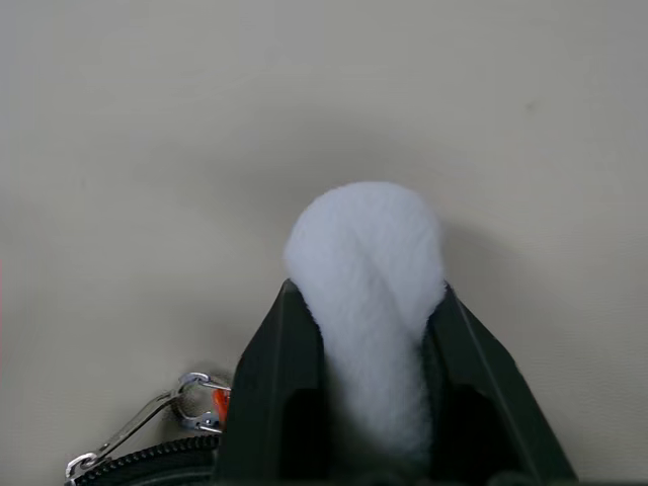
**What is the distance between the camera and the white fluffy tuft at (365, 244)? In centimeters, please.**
7.0 cm.

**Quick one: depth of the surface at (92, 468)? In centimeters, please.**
10.0 cm.

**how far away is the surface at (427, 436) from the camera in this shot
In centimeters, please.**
6.1 cm.

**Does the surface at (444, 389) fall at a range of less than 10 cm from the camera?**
Yes.

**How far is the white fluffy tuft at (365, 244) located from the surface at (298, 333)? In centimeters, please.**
1.9 cm.

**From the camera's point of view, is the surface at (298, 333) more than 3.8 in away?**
No.

